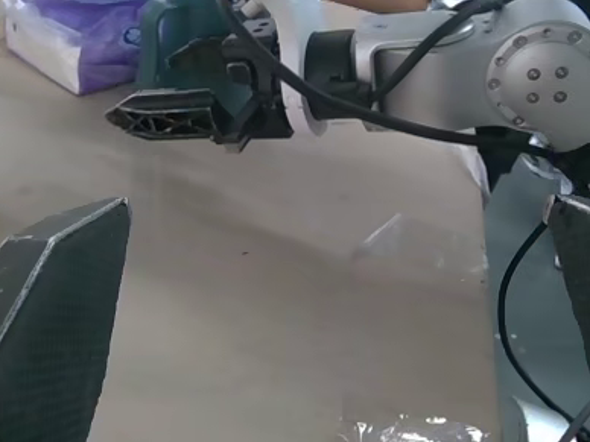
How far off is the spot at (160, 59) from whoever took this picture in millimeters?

Roughly 373 millimetres from the viewpoint.

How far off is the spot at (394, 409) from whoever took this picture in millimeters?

Roughly 261 millimetres from the viewpoint.

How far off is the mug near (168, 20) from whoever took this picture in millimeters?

Roughly 355 millimetres from the viewpoint.

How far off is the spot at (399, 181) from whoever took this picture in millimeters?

Roughly 404 millimetres from the viewpoint.

